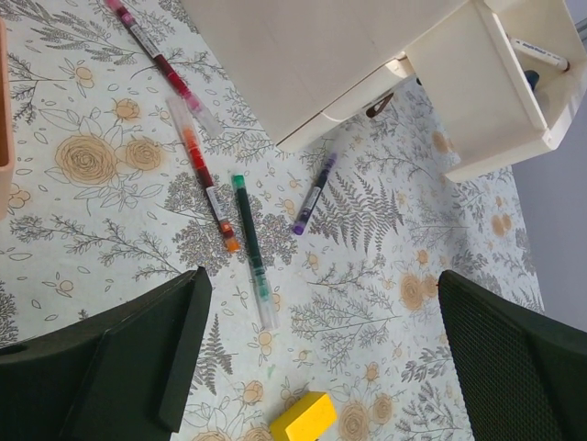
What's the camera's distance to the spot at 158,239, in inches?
12.5 in
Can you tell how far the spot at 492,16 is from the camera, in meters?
0.244 m
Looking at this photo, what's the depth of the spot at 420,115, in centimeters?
59.7 cm
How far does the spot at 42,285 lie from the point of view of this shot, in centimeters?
26.6 cm
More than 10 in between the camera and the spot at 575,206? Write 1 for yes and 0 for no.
1
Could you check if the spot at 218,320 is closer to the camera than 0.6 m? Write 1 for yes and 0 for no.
1
